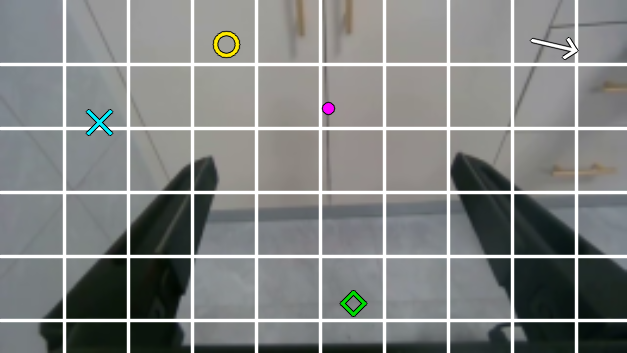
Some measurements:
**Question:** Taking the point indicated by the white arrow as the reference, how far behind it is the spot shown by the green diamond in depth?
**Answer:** about 21.2 cm

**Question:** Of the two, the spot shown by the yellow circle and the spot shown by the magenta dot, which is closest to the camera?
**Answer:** the spot shown by the yellow circle

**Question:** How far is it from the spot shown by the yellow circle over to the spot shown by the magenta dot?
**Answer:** about 21.7 cm

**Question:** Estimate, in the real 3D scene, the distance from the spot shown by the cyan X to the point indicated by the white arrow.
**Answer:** about 85.2 cm

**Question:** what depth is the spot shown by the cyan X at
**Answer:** about 57.0 cm

